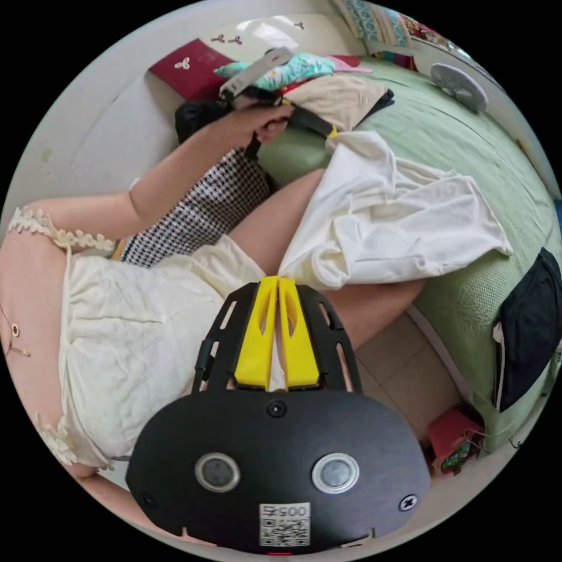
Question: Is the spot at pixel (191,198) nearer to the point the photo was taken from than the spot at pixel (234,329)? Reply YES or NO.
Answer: NO

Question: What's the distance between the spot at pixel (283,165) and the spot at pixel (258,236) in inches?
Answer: ~11.7 inches

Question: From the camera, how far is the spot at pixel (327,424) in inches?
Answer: ~1.6 inches

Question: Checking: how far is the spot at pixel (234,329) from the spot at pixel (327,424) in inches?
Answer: ~2.3 inches

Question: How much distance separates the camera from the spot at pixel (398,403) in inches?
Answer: ~20.7 inches

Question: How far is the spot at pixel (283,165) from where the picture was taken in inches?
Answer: ~16.5 inches

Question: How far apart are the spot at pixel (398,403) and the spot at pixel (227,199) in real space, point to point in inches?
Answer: ~49.7 inches

